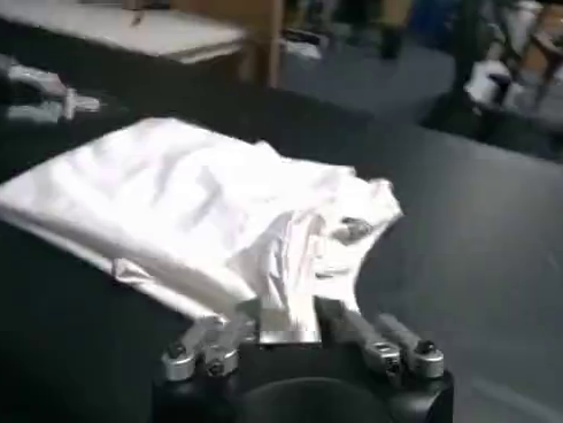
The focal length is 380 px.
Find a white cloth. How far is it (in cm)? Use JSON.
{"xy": [216, 222], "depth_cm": 29.6}
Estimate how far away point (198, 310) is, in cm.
25.0
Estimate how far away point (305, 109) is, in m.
0.626
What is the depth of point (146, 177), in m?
0.338
